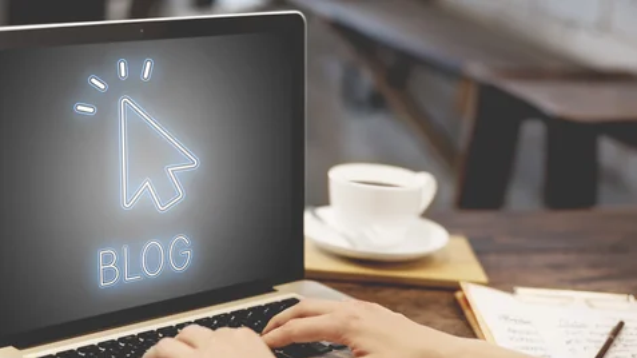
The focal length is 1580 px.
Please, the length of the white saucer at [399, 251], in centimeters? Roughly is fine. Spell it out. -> Twelve centimetres.
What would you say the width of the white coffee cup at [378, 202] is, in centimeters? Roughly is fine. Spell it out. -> Eight centimetres.
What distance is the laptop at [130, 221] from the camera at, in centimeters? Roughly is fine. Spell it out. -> One hundred ten centimetres.
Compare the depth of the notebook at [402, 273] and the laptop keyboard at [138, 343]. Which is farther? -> The notebook.
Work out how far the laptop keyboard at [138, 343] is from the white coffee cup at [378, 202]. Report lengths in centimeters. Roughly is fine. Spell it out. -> Twenty-nine centimetres.
